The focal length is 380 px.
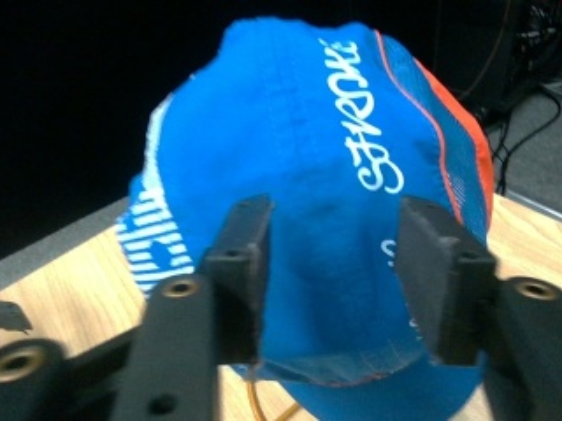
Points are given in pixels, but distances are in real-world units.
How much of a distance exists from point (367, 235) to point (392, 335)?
36mm

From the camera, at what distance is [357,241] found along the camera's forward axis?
117 millimetres

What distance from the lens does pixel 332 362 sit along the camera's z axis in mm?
129

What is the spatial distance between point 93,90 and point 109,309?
2.846 ft

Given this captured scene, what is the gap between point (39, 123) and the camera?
3.390 ft

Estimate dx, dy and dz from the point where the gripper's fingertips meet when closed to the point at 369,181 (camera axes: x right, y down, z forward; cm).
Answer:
(1.5, -1.6, 0.8)

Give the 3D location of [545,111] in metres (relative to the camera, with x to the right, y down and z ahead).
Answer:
(1.080, -0.406, 1.506)

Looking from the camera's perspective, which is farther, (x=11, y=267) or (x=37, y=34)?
(x=11, y=267)

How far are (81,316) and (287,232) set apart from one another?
1.158 ft

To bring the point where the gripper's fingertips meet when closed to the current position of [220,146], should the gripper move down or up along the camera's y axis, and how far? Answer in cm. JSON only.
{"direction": "up", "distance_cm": 2.8}

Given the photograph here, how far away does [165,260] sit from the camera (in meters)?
0.133

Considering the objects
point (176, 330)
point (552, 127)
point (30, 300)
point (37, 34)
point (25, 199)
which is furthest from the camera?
point (552, 127)

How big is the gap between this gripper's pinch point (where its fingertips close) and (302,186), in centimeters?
1.6

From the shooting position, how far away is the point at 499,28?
117.7 cm

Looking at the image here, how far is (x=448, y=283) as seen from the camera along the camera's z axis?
2.84 inches

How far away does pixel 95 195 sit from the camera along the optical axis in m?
1.243

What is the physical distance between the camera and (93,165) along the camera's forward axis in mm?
1184

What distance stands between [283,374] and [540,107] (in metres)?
1.823

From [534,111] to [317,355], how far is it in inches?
70.70

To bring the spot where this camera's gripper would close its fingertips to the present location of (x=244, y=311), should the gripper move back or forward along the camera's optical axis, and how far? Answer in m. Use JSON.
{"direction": "back", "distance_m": 0.039}

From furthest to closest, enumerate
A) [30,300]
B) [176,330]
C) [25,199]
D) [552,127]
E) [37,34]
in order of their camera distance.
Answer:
[552,127], [25,199], [37,34], [30,300], [176,330]

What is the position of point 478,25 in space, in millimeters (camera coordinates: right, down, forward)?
(652, -612, 1225)

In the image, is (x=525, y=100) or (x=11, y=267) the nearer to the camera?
(x=11, y=267)

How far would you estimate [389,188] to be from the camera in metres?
0.122

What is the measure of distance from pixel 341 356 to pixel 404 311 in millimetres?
26

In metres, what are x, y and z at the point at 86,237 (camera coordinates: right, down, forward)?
(-0.631, 0.089, 1.265)

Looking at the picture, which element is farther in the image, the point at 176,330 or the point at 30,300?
the point at 30,300
